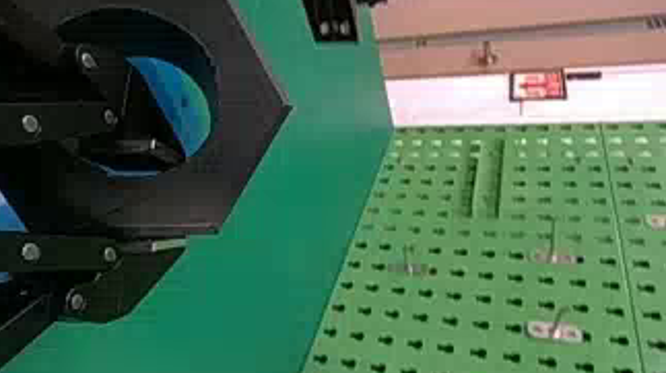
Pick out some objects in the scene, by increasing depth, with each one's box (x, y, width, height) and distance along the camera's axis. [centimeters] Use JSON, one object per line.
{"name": "metal pegboard hook", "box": [390, 245, 37, 31], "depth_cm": 83.5}
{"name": "red sign", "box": [509, 70, 58, 31], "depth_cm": 142.6}

